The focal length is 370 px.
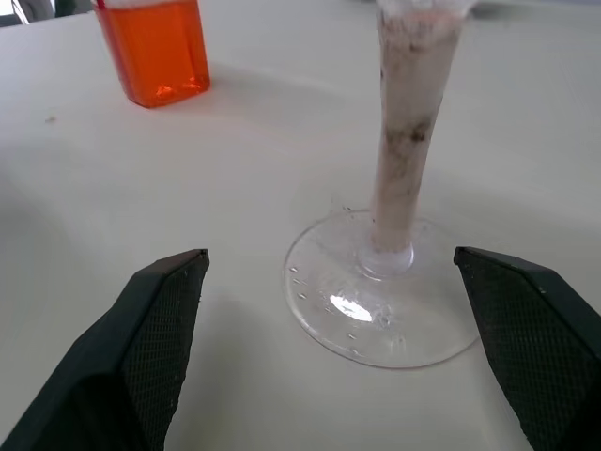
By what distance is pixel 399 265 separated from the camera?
13.1 cm

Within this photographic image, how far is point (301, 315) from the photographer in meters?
0.12

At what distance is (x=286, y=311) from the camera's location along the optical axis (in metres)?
0.12

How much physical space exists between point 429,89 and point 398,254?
67mm

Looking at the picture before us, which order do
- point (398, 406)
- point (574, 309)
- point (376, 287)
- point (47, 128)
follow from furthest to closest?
point (47, 128), point (376, 287), point (398, 406), point (574, 309)

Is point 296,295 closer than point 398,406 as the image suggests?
No

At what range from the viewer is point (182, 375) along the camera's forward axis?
0.266ft

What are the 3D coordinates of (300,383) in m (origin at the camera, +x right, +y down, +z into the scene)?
(0.001, 0.044, 0.101)

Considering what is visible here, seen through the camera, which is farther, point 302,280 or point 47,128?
point 47,128

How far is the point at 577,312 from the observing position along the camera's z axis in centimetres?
6.5

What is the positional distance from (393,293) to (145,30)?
0.738 ft

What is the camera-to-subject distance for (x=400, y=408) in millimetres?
94

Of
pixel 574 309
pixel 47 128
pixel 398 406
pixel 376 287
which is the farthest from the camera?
pixel 47 128

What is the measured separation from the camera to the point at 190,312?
3.33 inches

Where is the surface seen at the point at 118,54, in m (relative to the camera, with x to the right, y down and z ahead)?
(-0.113, -0.109, 0.234)

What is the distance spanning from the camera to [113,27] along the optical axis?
0.22 meters

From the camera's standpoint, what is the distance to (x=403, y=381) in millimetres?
100

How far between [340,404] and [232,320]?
4.2 centimetres

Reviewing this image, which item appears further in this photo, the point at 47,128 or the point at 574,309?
the point at 47,128

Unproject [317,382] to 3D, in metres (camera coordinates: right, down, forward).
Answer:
(0.006, 0.043, 0.102)

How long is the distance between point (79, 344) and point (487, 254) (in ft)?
0.30

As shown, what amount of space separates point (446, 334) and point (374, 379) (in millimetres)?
27

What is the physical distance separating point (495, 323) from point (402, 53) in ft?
0.20
